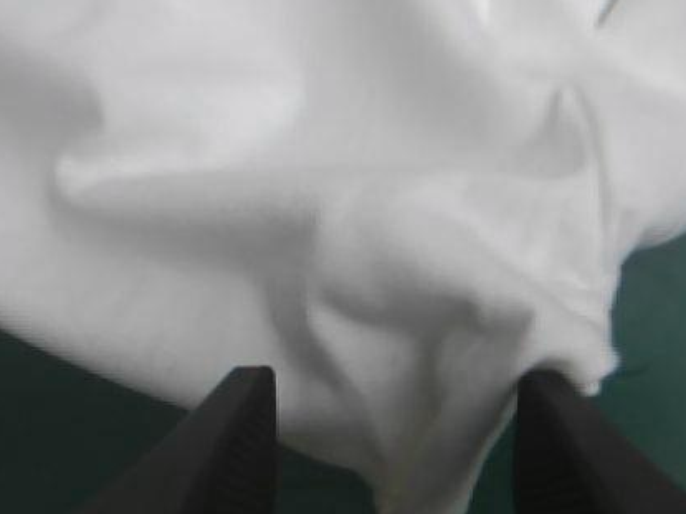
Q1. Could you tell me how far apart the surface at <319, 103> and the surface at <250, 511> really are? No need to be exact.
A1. A straight line from the surface at <319, 103> to the surface at <250, 511> would be 0.10 meters long.

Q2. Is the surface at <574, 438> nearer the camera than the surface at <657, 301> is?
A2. yes

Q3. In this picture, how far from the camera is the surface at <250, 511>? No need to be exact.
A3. In camera coordinates, the surface at <250, 511> has a depth of 0.11 meters.

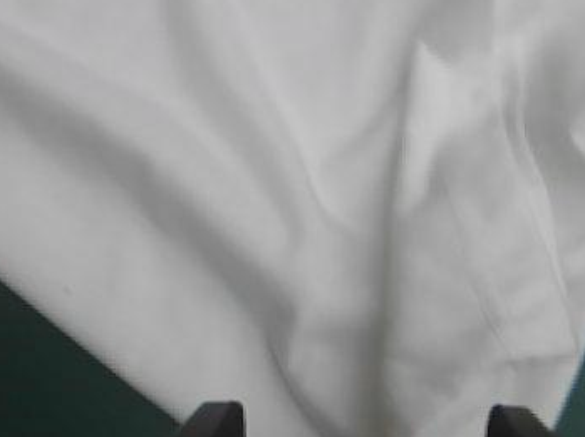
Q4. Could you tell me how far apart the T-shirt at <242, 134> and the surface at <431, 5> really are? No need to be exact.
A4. A straight line from the T-shirt at <242, 134> to the surface at <431, 5> would be 0.08 meters long.

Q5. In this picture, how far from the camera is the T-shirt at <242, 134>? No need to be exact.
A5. In camera coordinates, the T-shirt at <242, 134> has a depth of 0.28 meters.

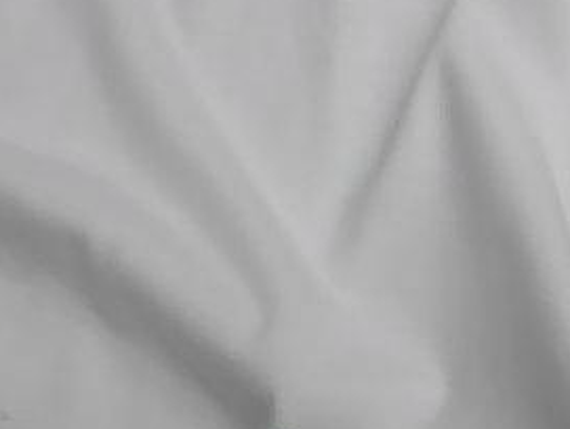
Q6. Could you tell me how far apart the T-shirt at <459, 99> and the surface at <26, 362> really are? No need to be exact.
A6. A straight line from the T-shirt at <459, 99> to the surface at <26, 362> would be 0.14 meters long.

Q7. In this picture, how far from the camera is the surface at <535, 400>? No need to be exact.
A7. In camera coordinates, the surface at <535, 400> has a depth of 0.26 meters.

